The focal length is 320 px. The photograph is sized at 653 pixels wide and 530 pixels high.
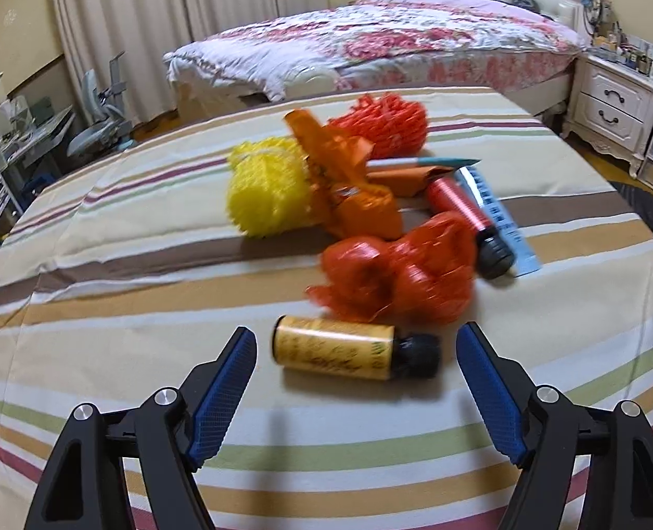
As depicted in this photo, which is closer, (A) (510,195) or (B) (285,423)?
(B) (285,423)

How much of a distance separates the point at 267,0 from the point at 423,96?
9.347ft

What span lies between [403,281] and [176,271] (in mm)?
151

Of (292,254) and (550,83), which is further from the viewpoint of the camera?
(550,83)

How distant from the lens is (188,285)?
190 mm

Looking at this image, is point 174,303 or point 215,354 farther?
point 174,303

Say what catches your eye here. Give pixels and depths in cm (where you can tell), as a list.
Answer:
- teal pen (430, 161)
- yellow bottle (336, 348): 12.7 cm
- orange wrapper (351, 191): 16.8 cm
- striped table cover (154, 316): 17.7 cm
- light blue tube (500, 217): 17.7 cm
- red bottle (453, 196): 17.8 cm

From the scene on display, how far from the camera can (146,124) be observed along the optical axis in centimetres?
229.9

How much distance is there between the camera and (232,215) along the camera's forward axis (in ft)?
0.62

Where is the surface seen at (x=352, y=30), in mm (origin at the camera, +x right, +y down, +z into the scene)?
(59, -667, 733)

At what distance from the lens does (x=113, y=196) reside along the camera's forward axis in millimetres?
295

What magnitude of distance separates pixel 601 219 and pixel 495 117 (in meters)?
0.17

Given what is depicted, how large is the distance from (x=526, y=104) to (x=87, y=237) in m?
1.44

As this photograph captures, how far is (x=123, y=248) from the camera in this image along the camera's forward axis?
0.23 metres

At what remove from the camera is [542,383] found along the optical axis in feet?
0.38

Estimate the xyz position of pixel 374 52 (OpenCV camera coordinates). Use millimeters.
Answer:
(93, -454, 568)

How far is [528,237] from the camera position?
0.17 m

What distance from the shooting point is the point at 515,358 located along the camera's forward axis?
0.13 meters
